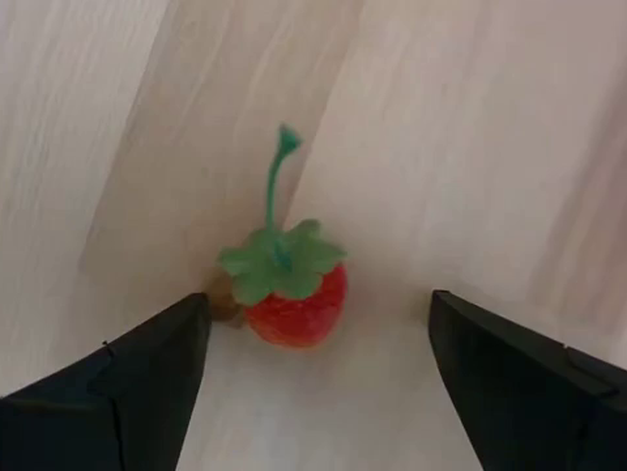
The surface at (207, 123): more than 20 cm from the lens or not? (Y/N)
N
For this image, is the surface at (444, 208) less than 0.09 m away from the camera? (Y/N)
N
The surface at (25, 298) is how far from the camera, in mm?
101 mm from the camera.
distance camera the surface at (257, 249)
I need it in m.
Looks like 0.097 m.
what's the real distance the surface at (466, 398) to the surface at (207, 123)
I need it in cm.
My estimate is 8.7 cm.
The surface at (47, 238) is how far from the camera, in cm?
Somewhere near 10.2 cm.
